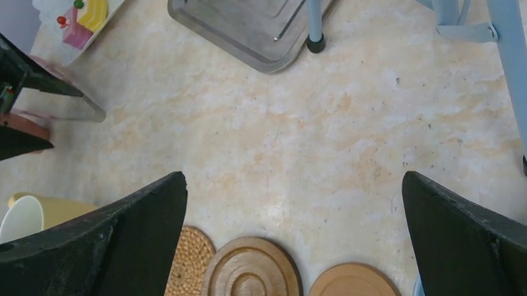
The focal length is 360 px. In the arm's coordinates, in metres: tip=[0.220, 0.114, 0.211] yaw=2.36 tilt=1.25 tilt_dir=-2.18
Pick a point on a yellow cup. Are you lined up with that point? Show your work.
Yellow cup: at (36, 213)
Where the gripper would land if lowered vertically: (398, 221)
Error right in the picture ≈ -0.383 m
Error up in the picture ≈ 0.014 m
Picture right, in the arm's axes = (cos(yaw), sin(yaw)) = (cos(2.36), sin(2.36)) = (-0.710, 0.704)
Picture up, in the arm's axes = (-sin(yaw), cos(yaw)) = (-0.704, -0.710)
Move = error right × picture right + error up × picture up = -0.383 × (-0.710, 0.704) + 0.014 × (-0.704, -0.710) = (0.262, -0.280) m
Target = tip + move = (0.220, 0.114) + (0.262, -0.280) = (0.482, -0.166) m
Length of the move = √(0.262² + (-0.280)²) = 0.383 m
Lined up (within 0.02 m)? 0.383 ≥ 0.02, so no
